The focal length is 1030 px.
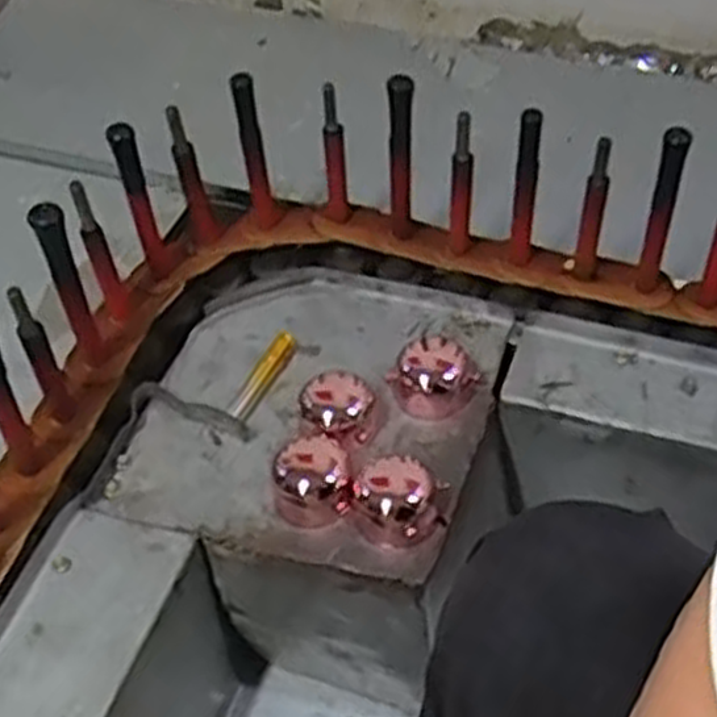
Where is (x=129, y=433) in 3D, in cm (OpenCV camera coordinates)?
(-16.6, 5.6, 75.9)

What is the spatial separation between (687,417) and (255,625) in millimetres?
353

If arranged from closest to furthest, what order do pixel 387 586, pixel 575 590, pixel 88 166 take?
pixel 575 590 → pixel 387 586 → pixel 88 166

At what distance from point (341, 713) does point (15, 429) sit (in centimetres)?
33.3

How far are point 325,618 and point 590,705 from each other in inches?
15.55

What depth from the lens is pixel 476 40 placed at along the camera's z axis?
1.102m

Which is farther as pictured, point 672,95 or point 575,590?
point 672,95

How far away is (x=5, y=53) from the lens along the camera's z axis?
3.622 feet

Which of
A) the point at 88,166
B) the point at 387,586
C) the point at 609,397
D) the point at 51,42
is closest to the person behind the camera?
the point at 387,586

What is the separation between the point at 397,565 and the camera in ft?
2.222

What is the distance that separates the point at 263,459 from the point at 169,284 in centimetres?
17.6

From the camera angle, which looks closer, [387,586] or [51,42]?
[387,586]

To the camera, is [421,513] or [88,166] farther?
[88,166]

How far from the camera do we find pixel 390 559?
680 millimetres

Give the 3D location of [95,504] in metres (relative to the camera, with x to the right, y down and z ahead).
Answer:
(-0.183, 0.103, 0.726)

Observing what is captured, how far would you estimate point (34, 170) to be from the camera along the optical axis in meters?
0.964

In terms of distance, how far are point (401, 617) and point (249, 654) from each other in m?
0.181

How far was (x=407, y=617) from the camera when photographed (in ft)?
2.263

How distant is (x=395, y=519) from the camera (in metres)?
0.679

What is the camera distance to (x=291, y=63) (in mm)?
1018

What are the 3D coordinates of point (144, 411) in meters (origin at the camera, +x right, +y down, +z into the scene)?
(-0.157, 0.040, 0.768)

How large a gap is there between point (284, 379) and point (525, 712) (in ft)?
1.611

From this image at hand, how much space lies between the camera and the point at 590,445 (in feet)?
2.531
